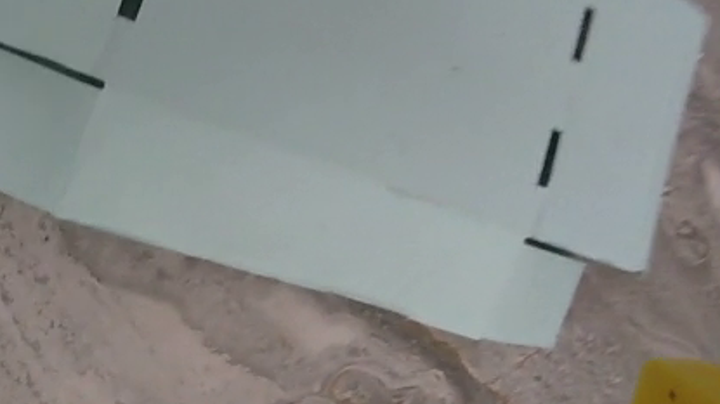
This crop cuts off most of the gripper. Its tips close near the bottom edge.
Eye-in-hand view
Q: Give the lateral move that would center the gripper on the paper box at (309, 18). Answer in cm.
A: right: 0.5 cm
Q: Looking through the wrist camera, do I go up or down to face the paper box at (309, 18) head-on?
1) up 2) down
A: 1
